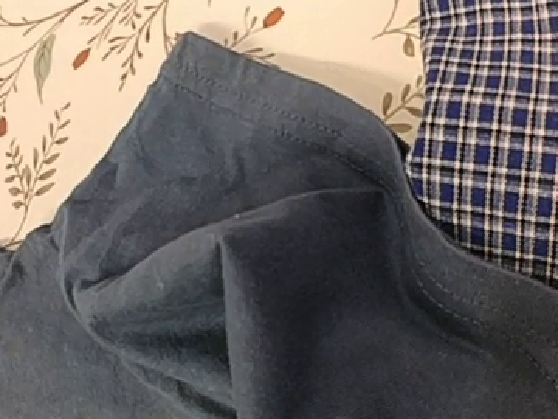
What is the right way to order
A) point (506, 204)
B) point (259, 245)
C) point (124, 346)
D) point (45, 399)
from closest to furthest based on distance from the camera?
point (506, 204)
point (259, 245)
point (124, 346)
point (45, 399)

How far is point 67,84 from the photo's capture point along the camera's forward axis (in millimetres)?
203

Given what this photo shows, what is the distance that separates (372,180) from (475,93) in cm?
4.2

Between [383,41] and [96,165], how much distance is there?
0.355 ft

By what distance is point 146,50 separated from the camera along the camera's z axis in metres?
0.19

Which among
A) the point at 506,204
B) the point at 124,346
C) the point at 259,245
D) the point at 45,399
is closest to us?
the point at 506,204

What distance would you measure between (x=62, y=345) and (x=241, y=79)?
0.12 meters

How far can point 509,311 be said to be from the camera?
0.11 m

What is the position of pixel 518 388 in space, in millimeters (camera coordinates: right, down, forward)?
(55, 40, 108)

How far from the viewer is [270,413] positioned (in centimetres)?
10.8

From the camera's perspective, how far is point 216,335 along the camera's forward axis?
0.14 m

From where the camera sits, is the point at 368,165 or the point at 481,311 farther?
the point at 368,165

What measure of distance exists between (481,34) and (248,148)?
0.253ft

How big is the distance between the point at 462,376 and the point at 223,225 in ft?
0.22

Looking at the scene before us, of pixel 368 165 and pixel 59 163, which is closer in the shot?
pixel 368 165

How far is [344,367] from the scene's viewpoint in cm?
11.6

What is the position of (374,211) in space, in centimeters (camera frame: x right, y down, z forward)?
(2.5, 0.0, 13.6)

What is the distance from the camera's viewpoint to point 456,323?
0.382 feet

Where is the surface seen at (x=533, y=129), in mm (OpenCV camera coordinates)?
(53, -17, 101)

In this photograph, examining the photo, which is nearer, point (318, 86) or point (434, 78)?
point (434, 78)

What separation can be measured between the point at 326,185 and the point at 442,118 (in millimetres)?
45

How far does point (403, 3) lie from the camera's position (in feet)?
0.52

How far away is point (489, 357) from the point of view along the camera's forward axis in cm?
11.2
